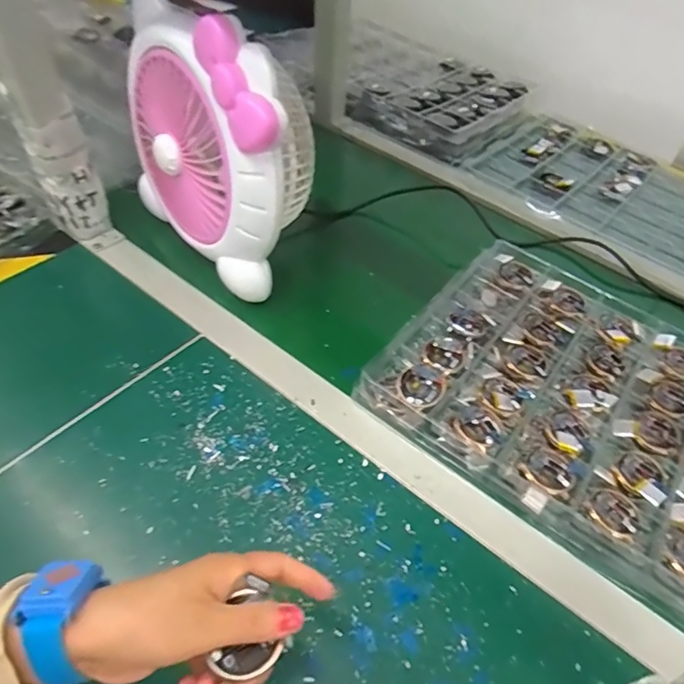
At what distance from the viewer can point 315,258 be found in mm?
754

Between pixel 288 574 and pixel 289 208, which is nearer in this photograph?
pixel 288 574

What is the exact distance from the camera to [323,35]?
2.543ft

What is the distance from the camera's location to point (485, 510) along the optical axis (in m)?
0.432

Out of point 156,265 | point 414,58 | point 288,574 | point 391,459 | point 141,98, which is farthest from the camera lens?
point 414,58

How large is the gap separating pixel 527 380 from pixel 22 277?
54.0cm

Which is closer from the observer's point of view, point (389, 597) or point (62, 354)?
point (389, 597)

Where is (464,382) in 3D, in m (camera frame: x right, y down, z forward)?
(0.123, 0.040, 0.511)

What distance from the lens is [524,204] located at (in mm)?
745

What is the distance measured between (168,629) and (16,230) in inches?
19.74

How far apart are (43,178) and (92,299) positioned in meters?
0.136

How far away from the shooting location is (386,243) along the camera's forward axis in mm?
772

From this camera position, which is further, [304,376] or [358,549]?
[304,376]

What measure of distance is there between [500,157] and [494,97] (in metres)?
0.125

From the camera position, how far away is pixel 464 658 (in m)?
0.361

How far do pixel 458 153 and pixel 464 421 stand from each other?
50.8cm

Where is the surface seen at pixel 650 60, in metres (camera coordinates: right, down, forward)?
(0.723, -0.658, 1.185)

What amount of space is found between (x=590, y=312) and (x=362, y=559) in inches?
14.98

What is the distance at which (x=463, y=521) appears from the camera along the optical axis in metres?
0.430

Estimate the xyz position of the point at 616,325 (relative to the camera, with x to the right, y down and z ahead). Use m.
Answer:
(0.314, -0.019, 0.574)

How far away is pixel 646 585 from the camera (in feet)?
1.286

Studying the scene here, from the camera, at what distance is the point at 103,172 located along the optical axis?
29.33 inches

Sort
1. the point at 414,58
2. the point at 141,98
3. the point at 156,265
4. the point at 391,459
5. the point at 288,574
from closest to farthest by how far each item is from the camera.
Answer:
the point at 288,574, the point at 391,459, the point at 141,98, the point at 156,265, the point at 414,58
